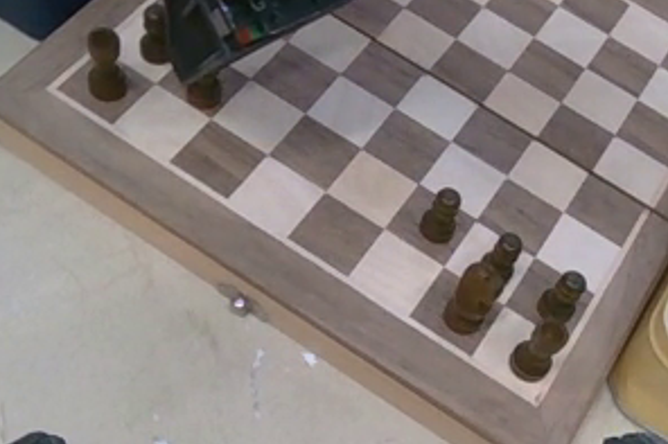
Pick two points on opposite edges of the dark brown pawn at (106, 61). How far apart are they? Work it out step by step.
Real size ≈ 3.2 cm
Edges: (105, 27), (108, 99)
Size in the image = √((108 - 105)² + (99 - 27)²) = 72 px
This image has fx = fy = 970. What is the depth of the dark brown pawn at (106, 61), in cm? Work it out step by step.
Depth = focal length · real size / size in the image = 970 · 3.2 / 72 = 43.1 cm
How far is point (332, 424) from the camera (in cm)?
40.0
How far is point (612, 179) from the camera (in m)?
0.460
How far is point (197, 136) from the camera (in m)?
0.424
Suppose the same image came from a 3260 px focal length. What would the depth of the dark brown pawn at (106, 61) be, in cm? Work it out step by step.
Depth = focal length · real size / size in the image = 3260 · 3.2 / 72 = 144.9 cm
